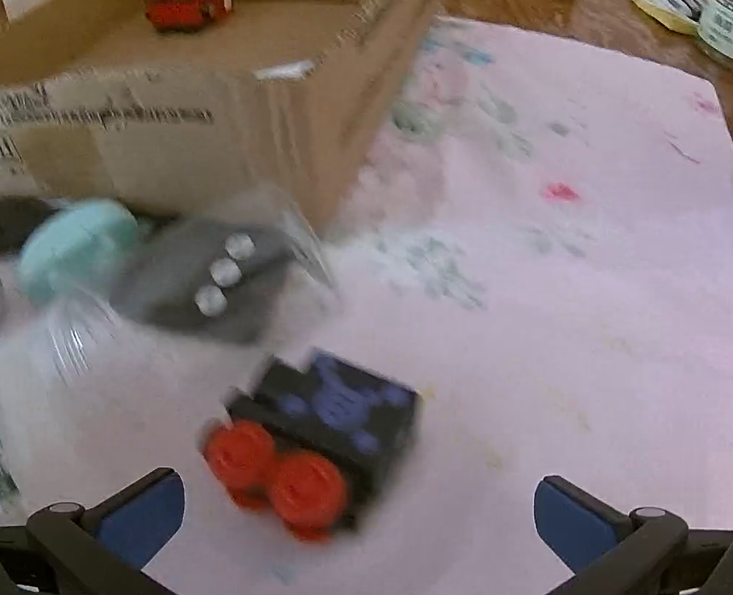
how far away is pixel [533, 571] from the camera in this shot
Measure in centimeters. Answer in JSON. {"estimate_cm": 14.2}
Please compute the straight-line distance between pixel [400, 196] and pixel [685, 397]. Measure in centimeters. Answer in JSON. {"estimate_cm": 14.6}
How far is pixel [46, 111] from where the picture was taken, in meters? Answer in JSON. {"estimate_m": 0.192}
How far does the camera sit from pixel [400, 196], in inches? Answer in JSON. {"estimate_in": 9.5}
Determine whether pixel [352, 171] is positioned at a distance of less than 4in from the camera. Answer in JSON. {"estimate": false}
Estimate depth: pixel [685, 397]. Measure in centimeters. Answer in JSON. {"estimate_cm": 17.6}
